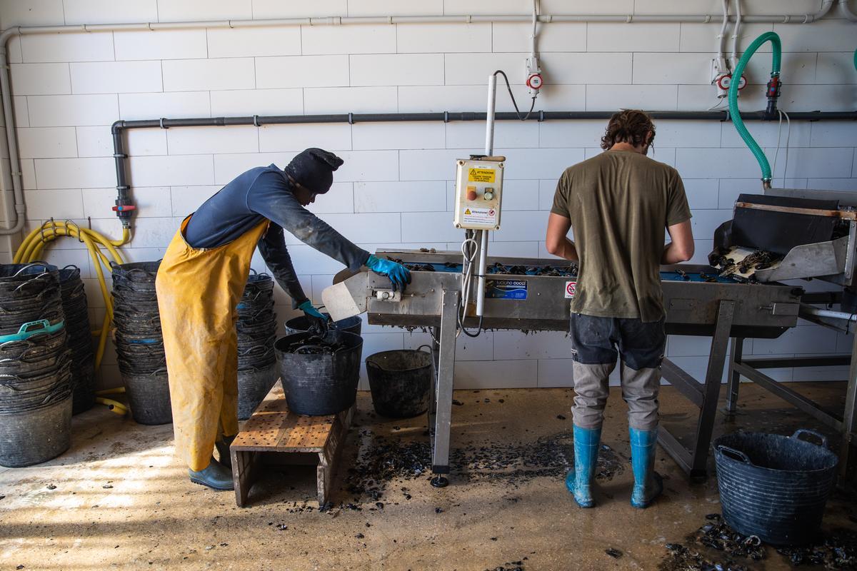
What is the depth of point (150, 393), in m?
3.367
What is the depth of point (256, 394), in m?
3.465
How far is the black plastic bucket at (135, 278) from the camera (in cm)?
325.4
